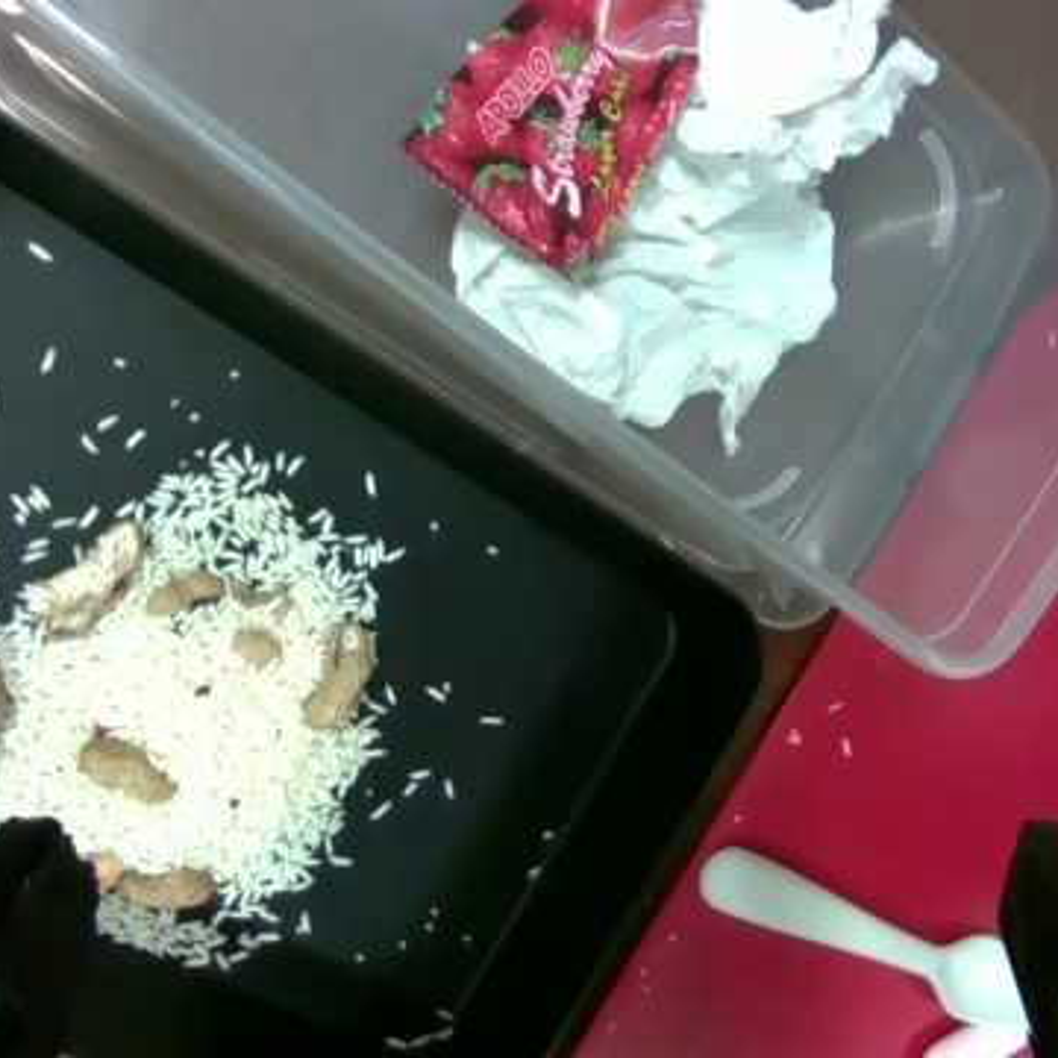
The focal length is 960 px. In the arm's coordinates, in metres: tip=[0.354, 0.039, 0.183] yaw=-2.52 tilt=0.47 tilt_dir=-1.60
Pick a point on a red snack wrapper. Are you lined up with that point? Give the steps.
Red snack wrapper: pixel (553, 133)
Going straight down, the gripper lands at: (351, 591)
Gap right in the image: about 0.050 m
Gap up in the image: about 0.125 m
Image right, in the arm's axes = (cos(yaw), sin(yaw)) = (cos(-2.52), sin(-2.52)) = (-0.813, -0.582)
Image up, in the arm's axes = (-sin(yaw), cos(yaw)) = (0.582, -0.813)
Move = gap right * image right + gap up * image up = 0.050 * (-0.813, -0.582) + 0.125 * (0.582, -0.813) = (0.032, -0.131) m
Goal = tip + move = (0.354, 0.039) + (0.032, -0.131) = (0.386, -0.092) m
Distance to move = sqrt(0.032^2 + (-0.131)^2) = 0.135 m
Lined up (within 0.02 m)? 0.135 >= 0.02, so no
